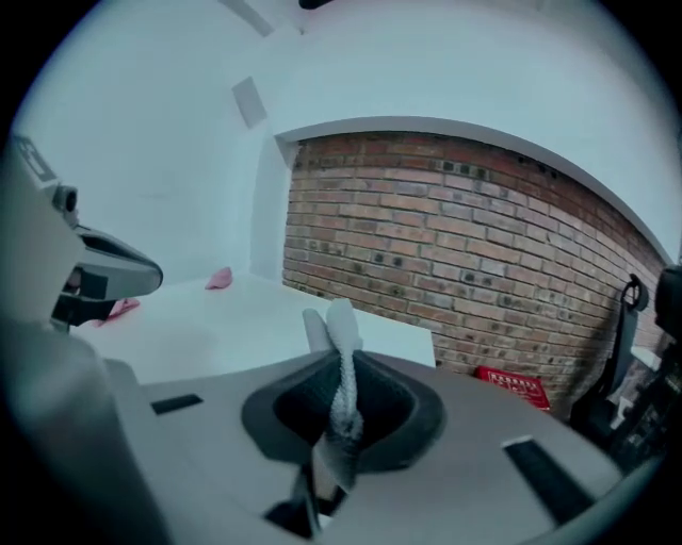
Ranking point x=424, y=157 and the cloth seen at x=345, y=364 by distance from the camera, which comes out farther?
Point x=424, y=157.
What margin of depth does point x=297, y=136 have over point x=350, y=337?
19.5 inches.
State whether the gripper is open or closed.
It looks mostly closed.
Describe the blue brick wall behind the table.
The brick wall isn't blue; its bricks are reddish-brown with some darker patches.
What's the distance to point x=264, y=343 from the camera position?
11.1 inches.
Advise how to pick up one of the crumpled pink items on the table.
Pinch a raised fold gently from above and lift it slowly, as it looks soft.
